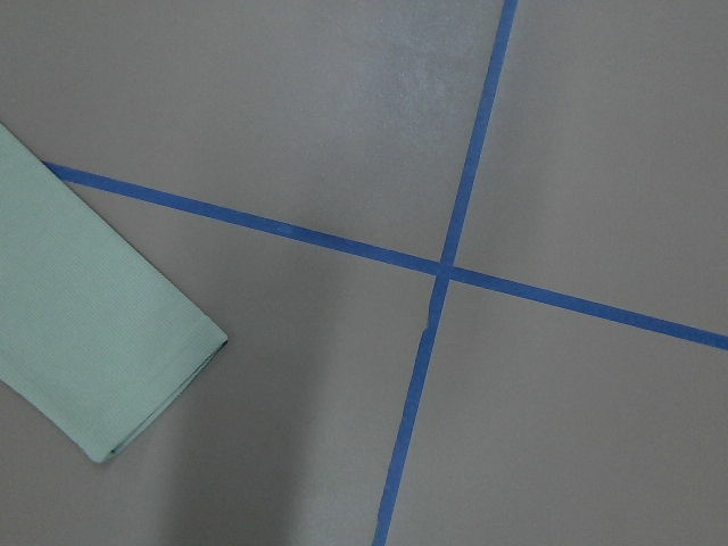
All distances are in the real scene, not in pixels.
**How far is pixel 611,104 located from pixel 639,39?**
about 58 mm

**How far is pixel 101,165 located from pixel 704,431?**
about 478 mm

**How far is pixel 487,22 located from pixel 199,452?**
about 381 mm

**Tell me the distance from the viewpoint to pixel 704,431.**
about 377 mm

**Give me the depth of pixel 610,34.**
about 402 mm

